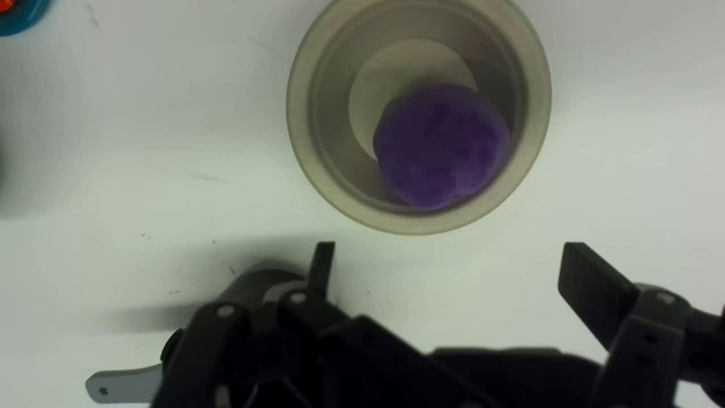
What gripper opening do I need for the purple toy near x=442, y=132?
[1] 3.4 centimetres [2] 2.4 centimetres [3] 4.8 centimetres [4] 6.9 centimetres
[4] 6.9 centimetres
what is distance of the beige bowl near x=361, y=34 to the camera
[1] 118.4 centimetres [2] 255.5 centimetres [3] 54.9 centimetres [4] 25.4 centimetres
[4] 25.4 centimetres
Can you measure the purple toy near x=442, y=132 to the beige bowl near x=361, y=34?
[1] 9.4 centimetres [2] 5.3 centimetres
[1] 9.4 centimetres
